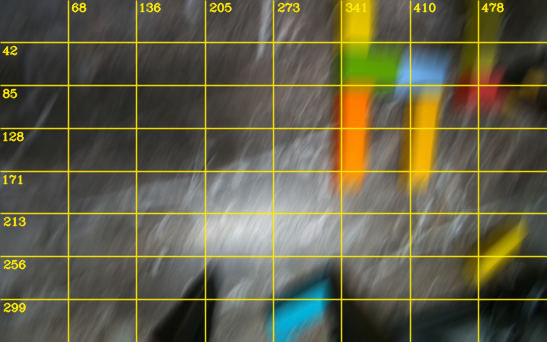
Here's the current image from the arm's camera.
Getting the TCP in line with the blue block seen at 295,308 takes 2.7 cm to the right and 12.1 cm down.
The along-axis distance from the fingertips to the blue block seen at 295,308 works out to 5.0 cm.
